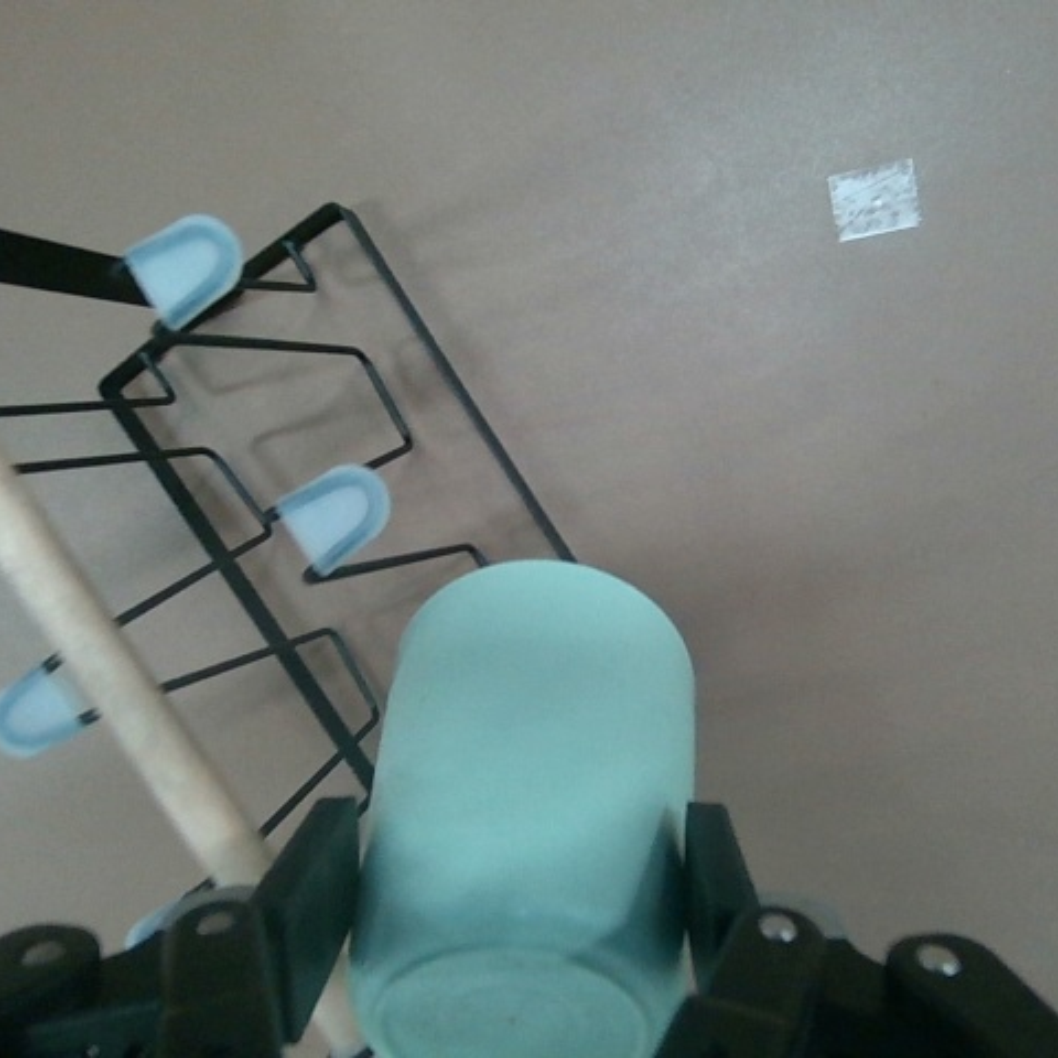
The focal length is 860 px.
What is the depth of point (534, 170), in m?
0.325
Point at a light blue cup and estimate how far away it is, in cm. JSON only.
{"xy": [521, 915], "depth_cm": 12.7}
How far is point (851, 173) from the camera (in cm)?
30.9
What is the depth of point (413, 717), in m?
0.159
